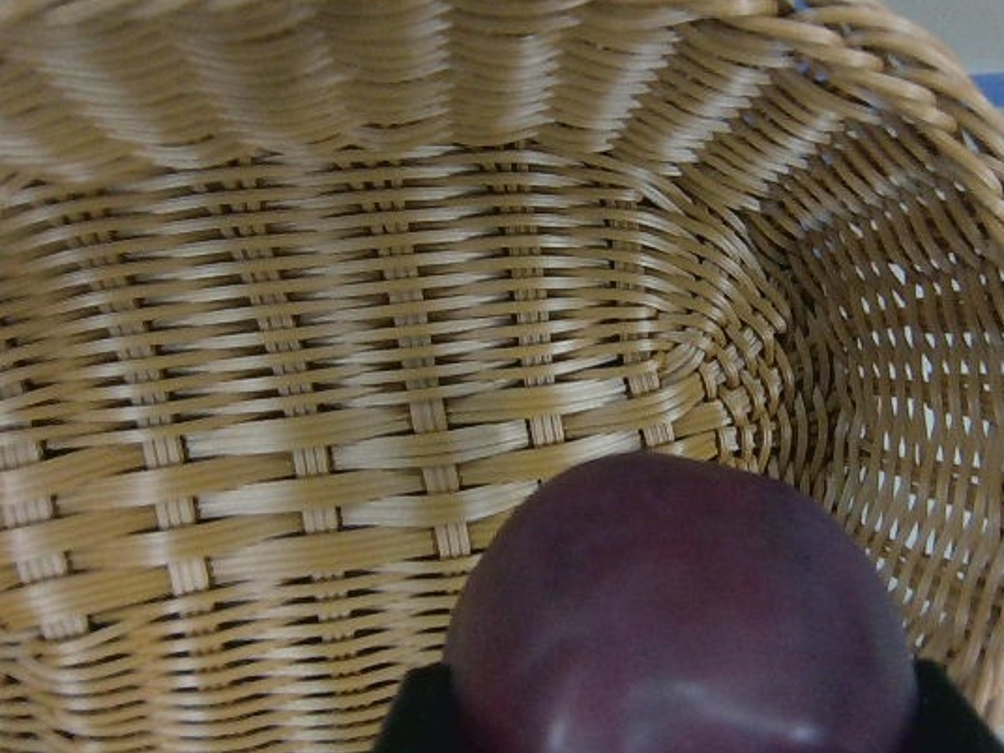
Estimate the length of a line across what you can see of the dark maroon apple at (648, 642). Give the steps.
Physical size ~ 7.5 cm
Endpoints: (448, 642), (903, 642)
Size in pixels = 903 - 448 = 455 px
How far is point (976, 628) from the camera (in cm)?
23.0
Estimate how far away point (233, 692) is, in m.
0.235
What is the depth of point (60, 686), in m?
0.223
